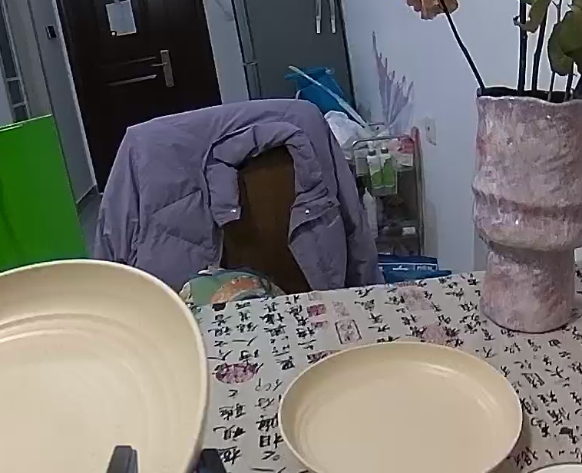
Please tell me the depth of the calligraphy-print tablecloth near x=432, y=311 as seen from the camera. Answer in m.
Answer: 0.66 metres.
